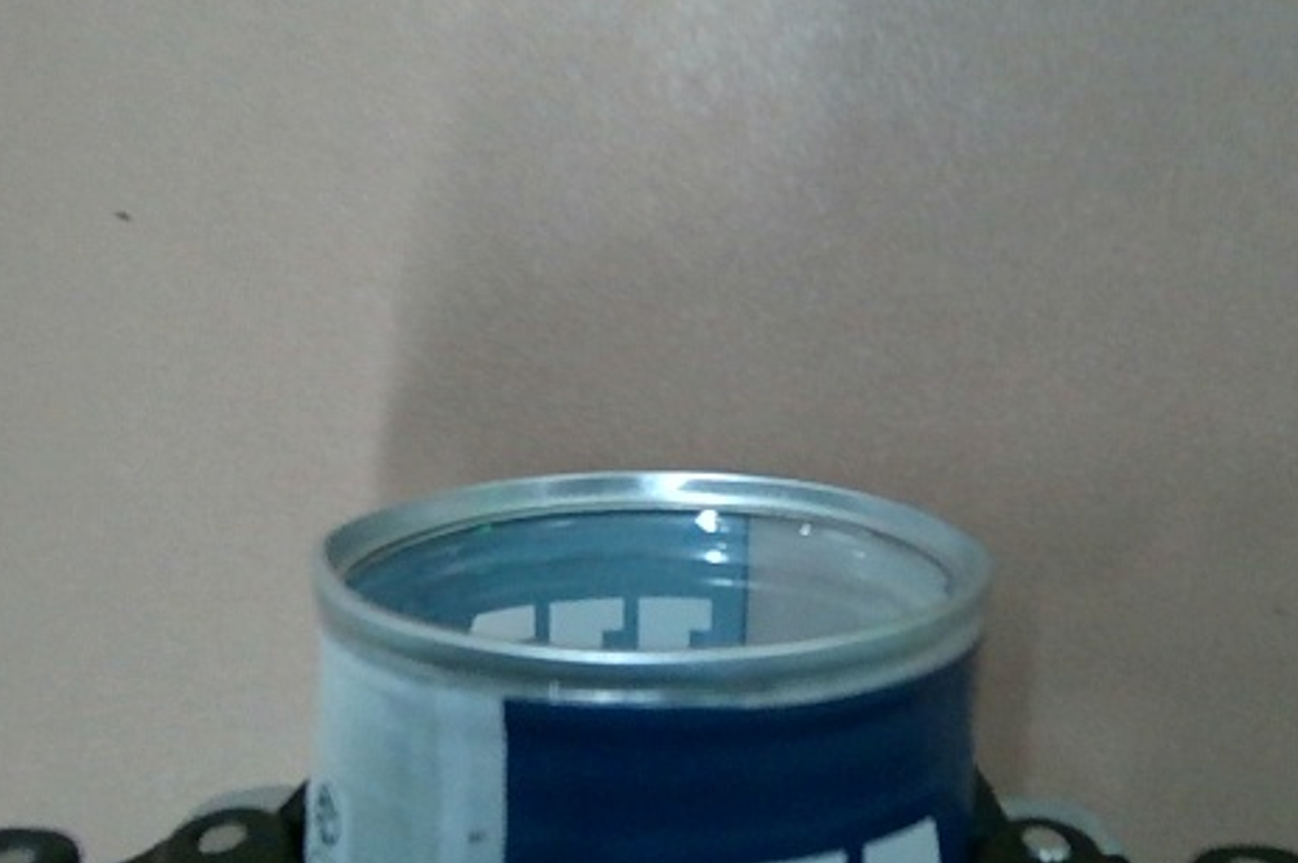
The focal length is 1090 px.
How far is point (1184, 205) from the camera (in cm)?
15.3
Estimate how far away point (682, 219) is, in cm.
16.1
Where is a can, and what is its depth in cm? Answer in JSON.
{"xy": [649, 749], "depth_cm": 8.5}
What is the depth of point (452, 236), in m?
0.165
